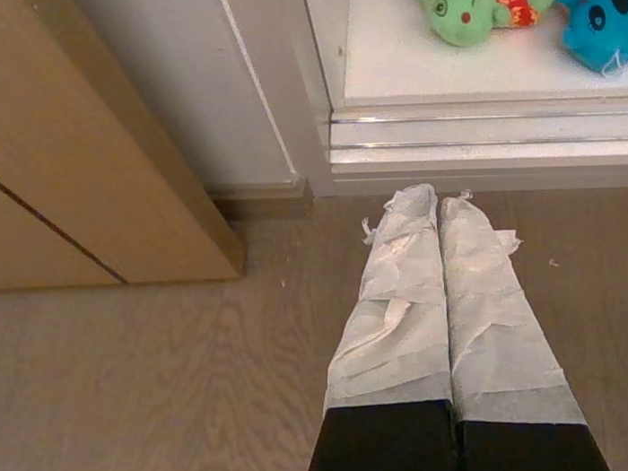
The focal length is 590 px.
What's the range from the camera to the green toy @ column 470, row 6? 75.6cm
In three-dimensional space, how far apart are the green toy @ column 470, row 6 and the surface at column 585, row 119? 21.8cm
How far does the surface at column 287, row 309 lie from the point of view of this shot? 79.3cm
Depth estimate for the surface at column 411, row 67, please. 83.2cm
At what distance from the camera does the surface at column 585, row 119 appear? 75.6cm
